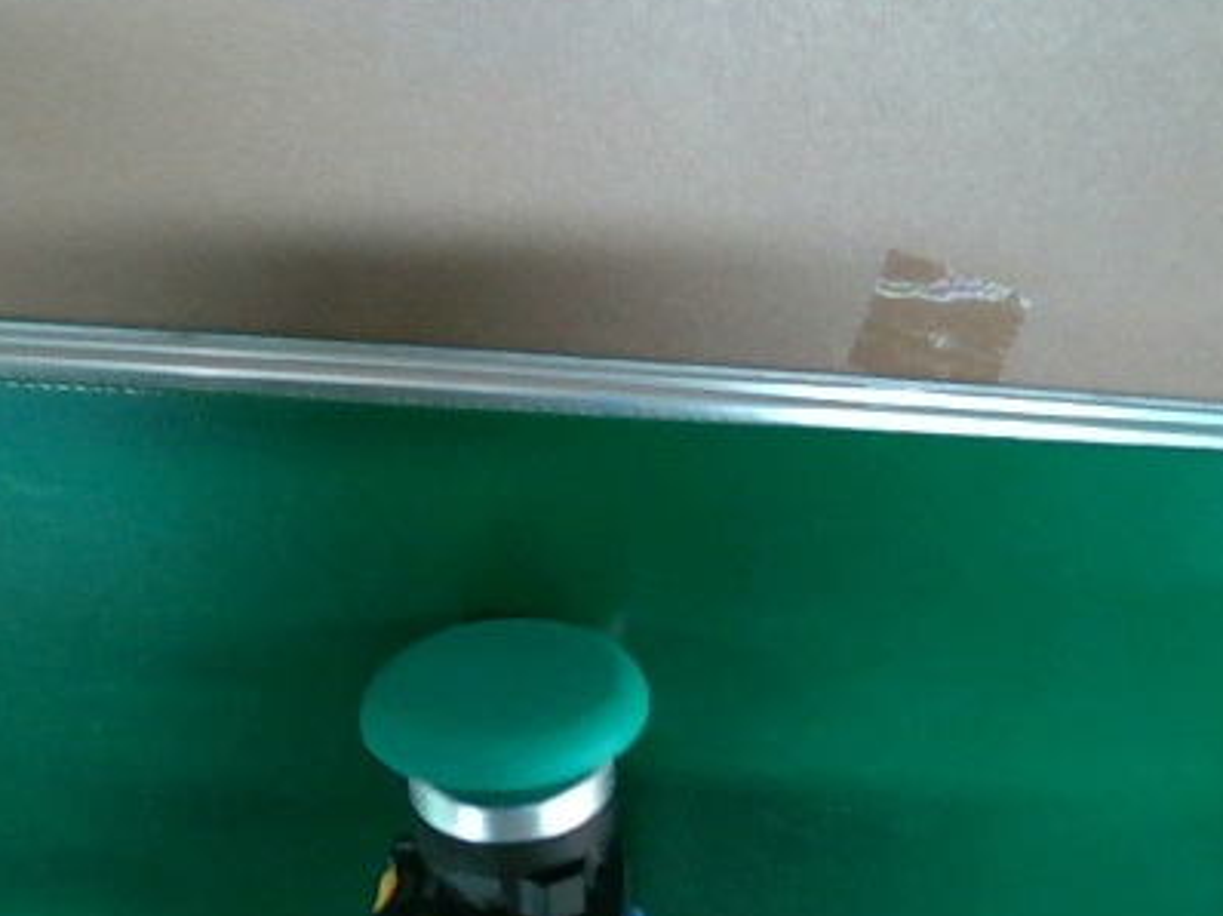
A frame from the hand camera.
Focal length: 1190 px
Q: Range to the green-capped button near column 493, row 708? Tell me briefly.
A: I'd say 164mm.
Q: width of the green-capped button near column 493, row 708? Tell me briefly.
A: Best guess: 40mm.
